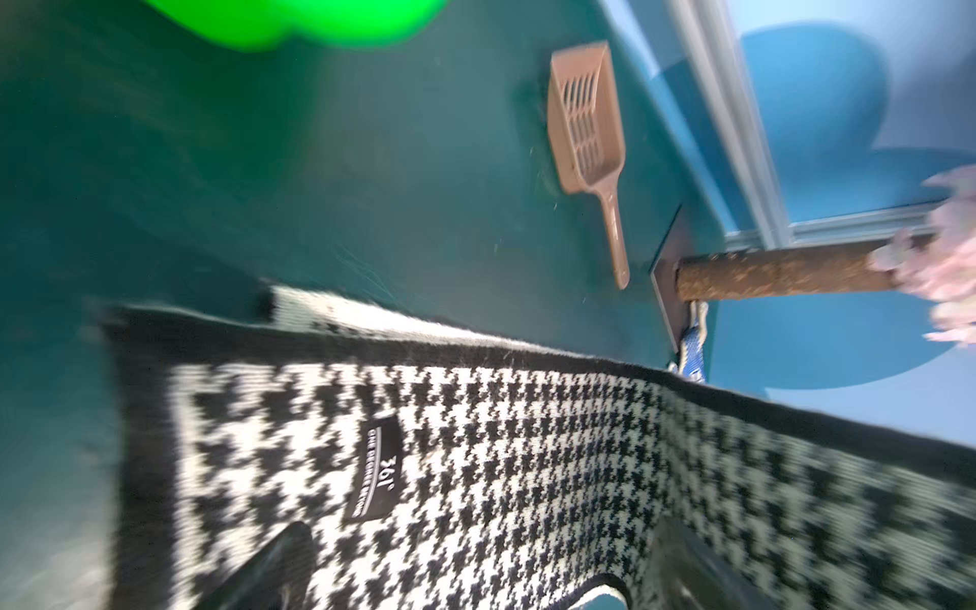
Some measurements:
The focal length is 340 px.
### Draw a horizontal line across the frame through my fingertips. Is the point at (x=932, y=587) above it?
nope

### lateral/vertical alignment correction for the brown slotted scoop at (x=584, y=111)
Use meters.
right 0.09 m, then up 0.10 m

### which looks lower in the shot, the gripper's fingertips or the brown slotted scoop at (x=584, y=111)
the gripper's fingertips

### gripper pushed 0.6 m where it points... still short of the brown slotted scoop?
nope

